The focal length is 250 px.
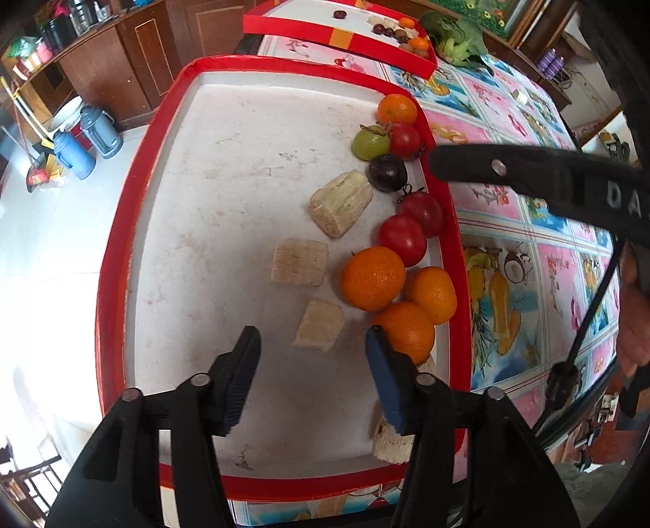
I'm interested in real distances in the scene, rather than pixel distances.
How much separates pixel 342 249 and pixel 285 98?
142 mm

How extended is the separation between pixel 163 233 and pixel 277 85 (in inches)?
6.33

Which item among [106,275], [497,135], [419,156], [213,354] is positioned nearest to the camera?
[106,275]

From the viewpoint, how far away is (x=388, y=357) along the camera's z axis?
3.39 inches

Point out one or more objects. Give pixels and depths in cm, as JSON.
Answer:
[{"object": "pale cane chunk", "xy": [319, 325], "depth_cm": 11.5}]

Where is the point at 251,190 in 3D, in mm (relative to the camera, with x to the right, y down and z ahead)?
(-39, -48, 150)

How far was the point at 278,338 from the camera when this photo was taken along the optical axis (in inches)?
5.16

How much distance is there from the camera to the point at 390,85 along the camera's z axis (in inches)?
6.98

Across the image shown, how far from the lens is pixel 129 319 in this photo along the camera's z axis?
4.44 inches

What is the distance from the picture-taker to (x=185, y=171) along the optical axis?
0.477ft

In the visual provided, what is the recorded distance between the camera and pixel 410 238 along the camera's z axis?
0.133 metres

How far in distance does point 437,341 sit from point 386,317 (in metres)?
0.060

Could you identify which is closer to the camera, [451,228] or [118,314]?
[118,314]

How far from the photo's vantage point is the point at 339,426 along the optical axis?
0.123 m

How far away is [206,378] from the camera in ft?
0.235

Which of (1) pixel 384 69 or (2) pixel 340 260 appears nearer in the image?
(2) pixel 340 260

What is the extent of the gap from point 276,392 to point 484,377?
0.157m

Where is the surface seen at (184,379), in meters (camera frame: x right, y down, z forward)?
(-0.071, 0.062, 0.115)
